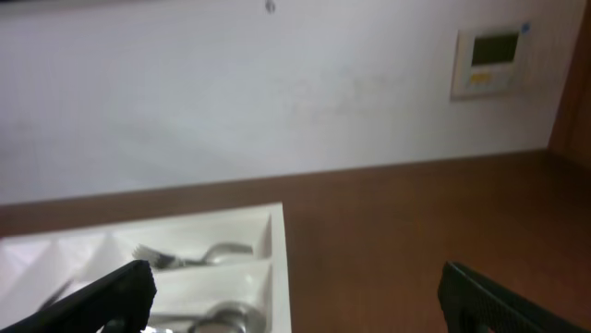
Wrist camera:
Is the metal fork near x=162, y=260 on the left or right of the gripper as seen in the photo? Left, no doubt.
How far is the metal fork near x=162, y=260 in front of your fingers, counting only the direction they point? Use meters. About 0.256 meters along the axis.
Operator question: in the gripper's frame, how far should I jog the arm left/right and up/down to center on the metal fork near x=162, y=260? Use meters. Move the gripper 0.186 meters left and 0.227 meters down.
